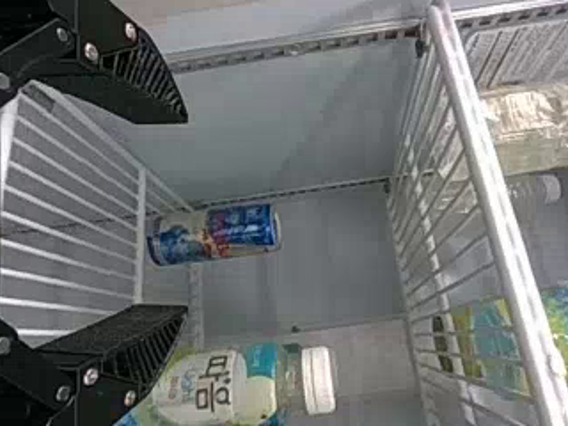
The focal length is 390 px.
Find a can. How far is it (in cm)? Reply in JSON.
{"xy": [201, 235], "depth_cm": 39.1}
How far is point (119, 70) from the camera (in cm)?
13.2
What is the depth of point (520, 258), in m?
0.184
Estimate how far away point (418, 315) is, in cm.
46.2
